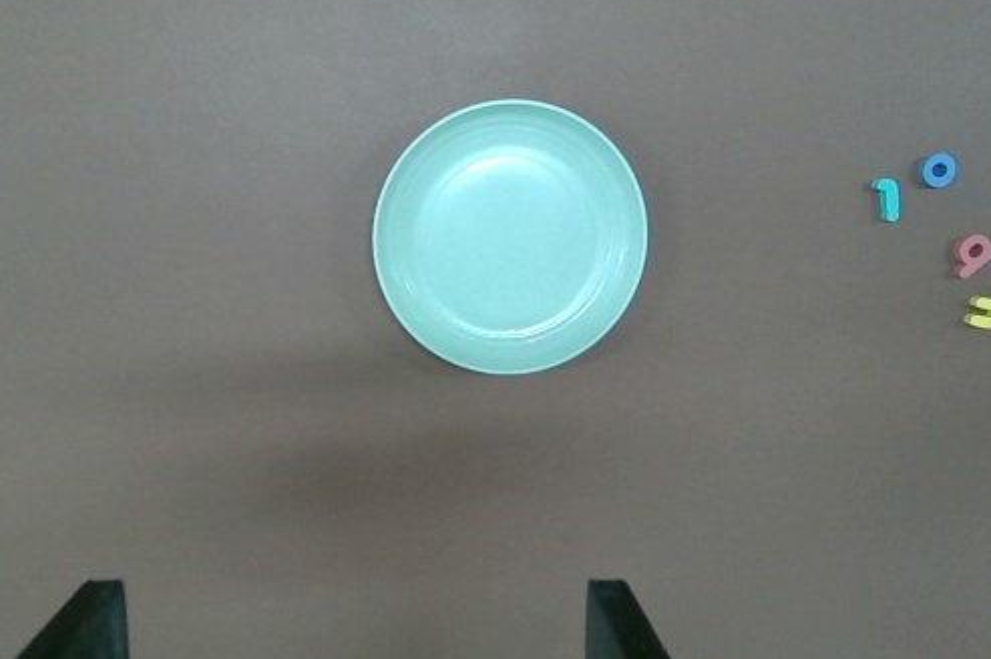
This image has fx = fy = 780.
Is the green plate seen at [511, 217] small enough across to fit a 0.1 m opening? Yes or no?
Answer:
no
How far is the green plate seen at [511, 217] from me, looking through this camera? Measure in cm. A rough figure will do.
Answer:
58 cm
